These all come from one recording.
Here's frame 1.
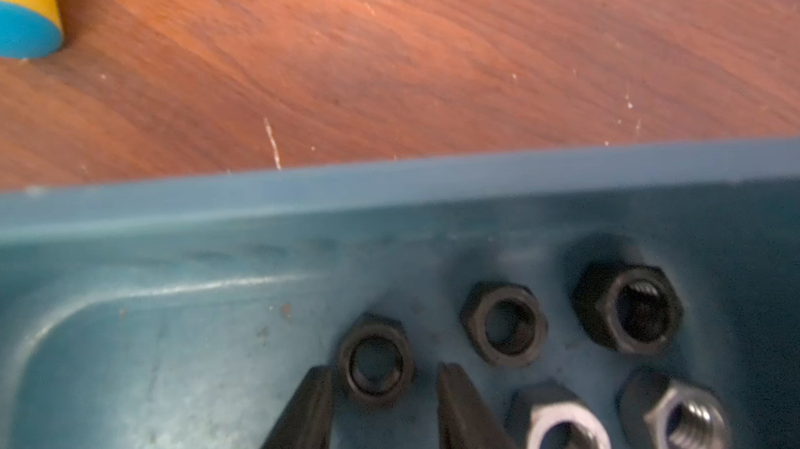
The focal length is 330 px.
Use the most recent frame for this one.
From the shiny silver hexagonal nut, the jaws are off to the left as seen in the photo.
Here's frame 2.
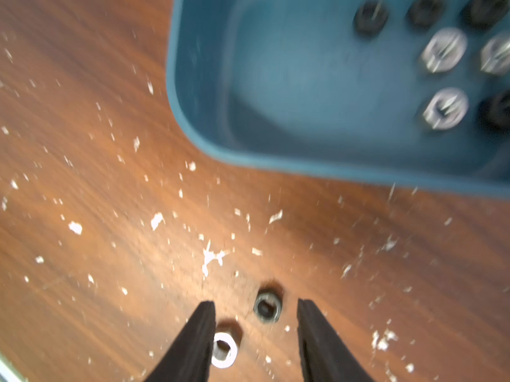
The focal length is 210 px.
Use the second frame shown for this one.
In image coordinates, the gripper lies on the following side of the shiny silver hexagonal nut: left.
